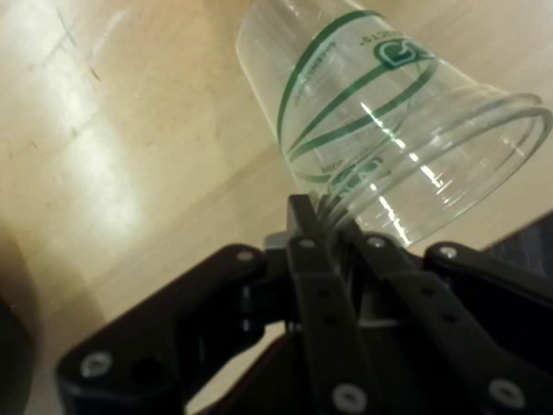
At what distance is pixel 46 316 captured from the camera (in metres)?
0.326

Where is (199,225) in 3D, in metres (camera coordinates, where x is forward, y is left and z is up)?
(0.289, 0.054, -0.012)

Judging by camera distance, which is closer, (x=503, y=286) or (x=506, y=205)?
(x=503, y=286)

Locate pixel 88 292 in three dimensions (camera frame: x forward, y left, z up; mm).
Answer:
(314, 143, -65)

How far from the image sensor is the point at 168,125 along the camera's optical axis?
10.93 inches

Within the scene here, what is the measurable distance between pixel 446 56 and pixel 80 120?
23.7cm

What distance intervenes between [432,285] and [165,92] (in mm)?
225

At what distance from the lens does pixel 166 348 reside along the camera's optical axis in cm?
8.2

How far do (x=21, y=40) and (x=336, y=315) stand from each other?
11.83 inches

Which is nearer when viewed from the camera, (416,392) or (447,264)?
(416,392)

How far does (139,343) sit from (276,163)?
199 mm

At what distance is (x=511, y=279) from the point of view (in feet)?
0.358

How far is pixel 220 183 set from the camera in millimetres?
281

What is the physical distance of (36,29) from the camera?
0.909ft

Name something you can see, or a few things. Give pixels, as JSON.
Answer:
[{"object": "clear cup", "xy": [380, 98]}]

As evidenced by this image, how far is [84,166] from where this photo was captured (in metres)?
0.293

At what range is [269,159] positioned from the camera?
10.72 inches

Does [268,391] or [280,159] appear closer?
[268,391]
